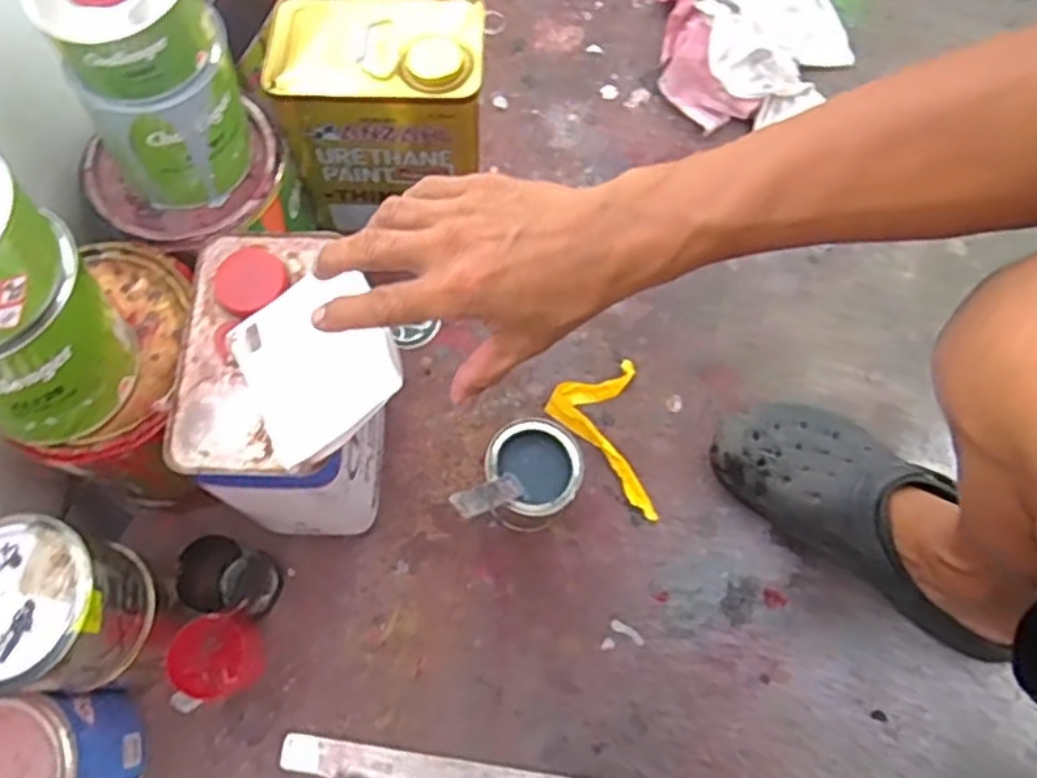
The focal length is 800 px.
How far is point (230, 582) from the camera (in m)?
0.600
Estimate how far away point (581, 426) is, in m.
0.717
